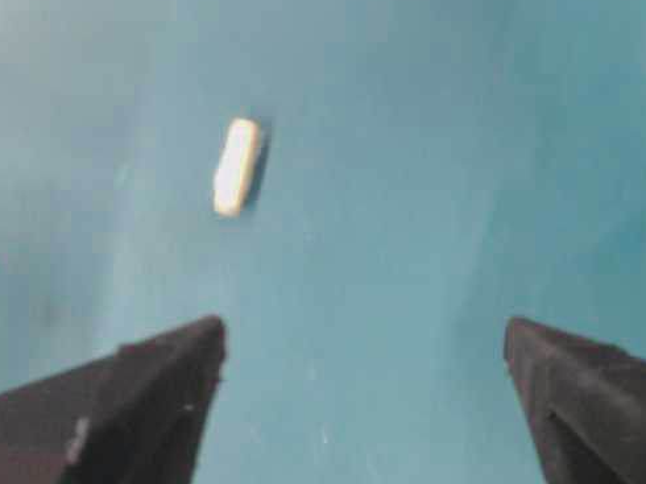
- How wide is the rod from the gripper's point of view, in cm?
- 1.1 cm
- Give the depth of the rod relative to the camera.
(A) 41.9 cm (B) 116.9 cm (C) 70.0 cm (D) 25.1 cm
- (D) 25.1 cm
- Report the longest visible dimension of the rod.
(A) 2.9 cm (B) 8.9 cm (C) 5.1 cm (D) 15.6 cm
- (A) 2.9 cm
